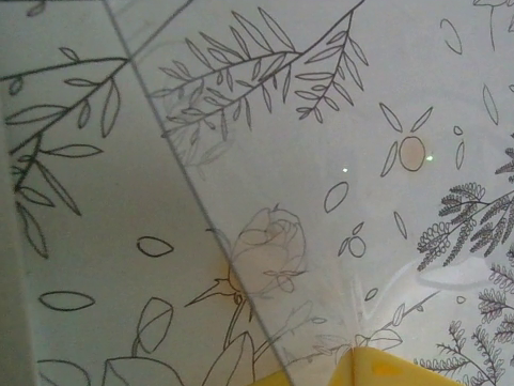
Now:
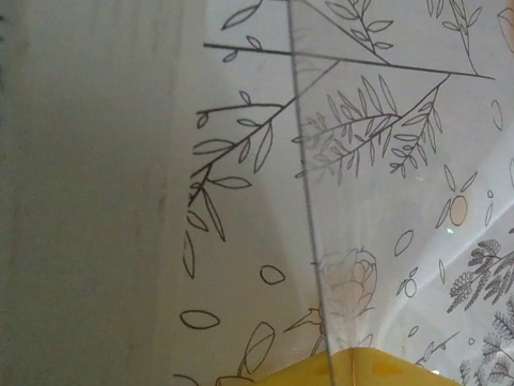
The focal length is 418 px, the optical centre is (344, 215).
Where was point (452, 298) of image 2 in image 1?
[422, 254]
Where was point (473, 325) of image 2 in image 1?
[461, 282]
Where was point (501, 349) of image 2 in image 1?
[508, 305]
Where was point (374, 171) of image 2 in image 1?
[275, 119]
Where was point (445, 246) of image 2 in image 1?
[399, 196]
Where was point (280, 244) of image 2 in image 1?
[158, 212]
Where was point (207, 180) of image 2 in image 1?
[40, 151]
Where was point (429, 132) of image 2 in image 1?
[348, 66]
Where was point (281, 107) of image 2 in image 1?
[124, 60]
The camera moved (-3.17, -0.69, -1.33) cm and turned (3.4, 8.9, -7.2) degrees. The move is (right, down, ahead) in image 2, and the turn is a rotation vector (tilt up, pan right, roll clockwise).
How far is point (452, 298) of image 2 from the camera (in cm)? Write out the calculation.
Match in image 1: (422, 254)
Lens distortion: small
With the camera's turn undone = (422, 254) rotated by (-3.4, -8.9, 7.2) degrees = (350, 284)
Shift in x = 350 - 452 = -102 px
Pixels from centre = 350 - 344 = 6 px
Depth = (focal length × move right - pixels from centre × move ahead) / shift = (418 × (-3.17) - 6 × (-1.33)) / (-102) = (-1325.06 - (-7.98)) / (-102) = -1317.08 / (-102) = 12.9 cm
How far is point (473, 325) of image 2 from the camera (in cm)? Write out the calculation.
Match in image 1: (461, 282)
Lens distortion: small
With the camera's turn undone = (461, 282) rotated by (-3.4, -8.9, 7.2) degrees = (384, 315)
Shift in x = 384 - 473 = -89 px
Pixels from centre = 384 - 344 = 40 px
Depth = (focal length × move right - pixels from centre × move ahead) / shift = (418 × (-3.17) - 40 × (-1.33)) / (-89) = (-1325.06 - (-53.2)) / (-89) = -1271.86 / (-89) = 14.3 cm
